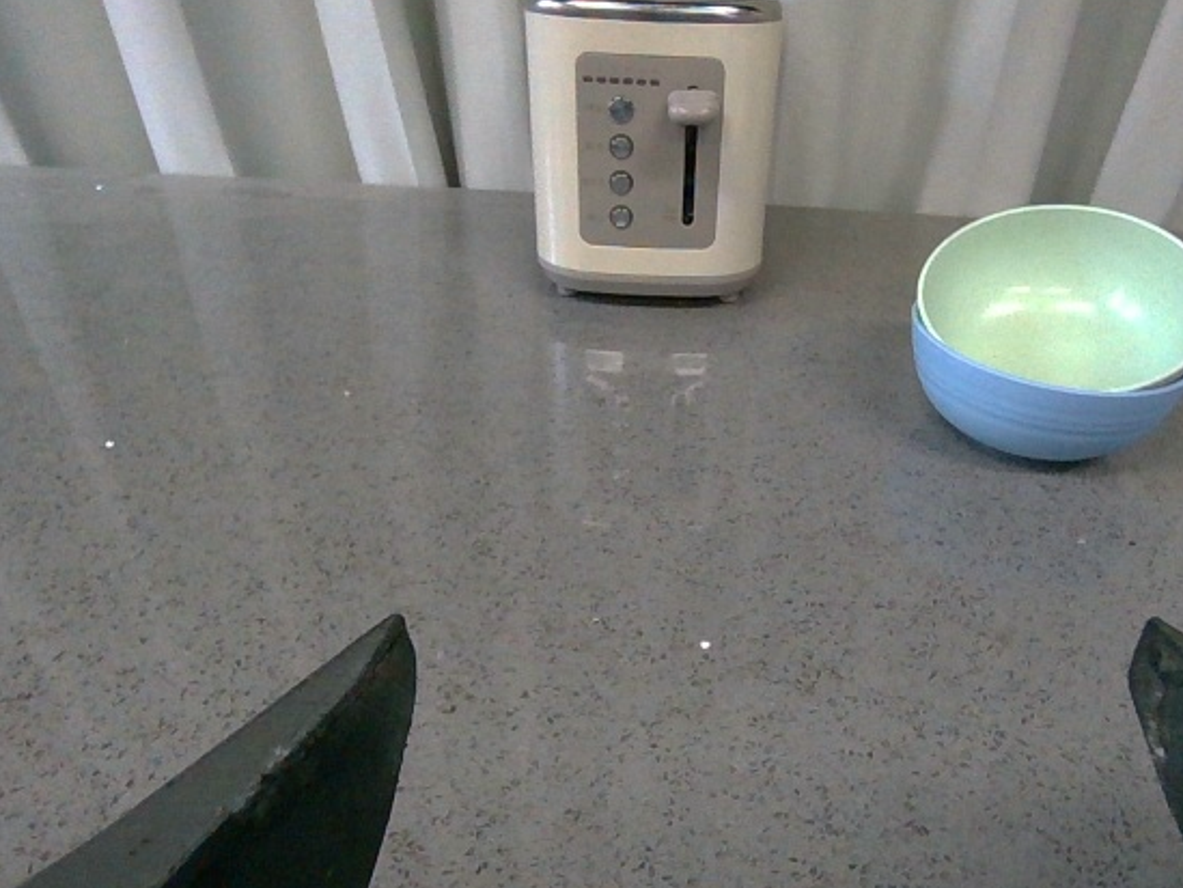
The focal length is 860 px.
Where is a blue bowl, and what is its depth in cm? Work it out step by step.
Position in the image: (1009, 412)
Edges: (915, 372), (1163, 420)
Size in the image = sqrt((1163 - 915)**2 + (420 - 372)**2) = 253 px
True size ~ 11.0 cm
Distance from the camera = focal length * true size / size in the image = 860 * 11.0 / 253 = 37.4 cm
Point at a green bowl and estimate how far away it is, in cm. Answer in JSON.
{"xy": [1084, 298], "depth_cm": 44.8}
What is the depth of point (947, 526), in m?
0.372
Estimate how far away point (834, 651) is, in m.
0.305
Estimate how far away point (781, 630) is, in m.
0.314
